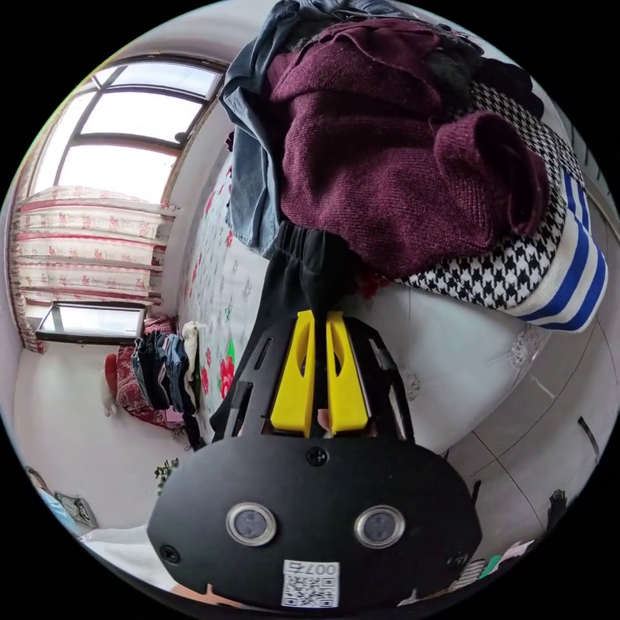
**Question:** Distance to the point at 197,263 exceeds distance to the point at 334,175 by how much? Round it. Say it as you would aloud.
**Answer:** One hundred four centimetres

**Question:** Does the point at 335,173 lie beyond 10 centimetres of the camera?
**Answer:** Yes

**Question:** Can you see whether the point at 199,287 or the point at 161,289 is farther from the camera?
**Answer:** The point at 161,289

**Question:** the depth at the point at 355,241? Round it. Say it as you would aloud.
**Answer:** Twenty-one centimetres

**Question:** What's the straight distance from the point at 399,298 over to the point at 199,287? Round it. Say it as you would aloud.
**Answer:** One hundred twenty-four centimetres

**Question:** I need the actual distance from the point at 335,173 to the point at 197,263, not the on-screen one. Round it. Say it as you would aloud.
**Answer:** One hundred forty-two centimetres

**Question:** I'd like the distance from the camera to the point at 399,298. Round it. Say it as you would aloud.
**Answer:** Twenty centimetres

**Question:** Please give distance of the point at 355,241 from the point at 334,175. Round it. Say it as you would aloud.
**Answer:** Eleven centimetres

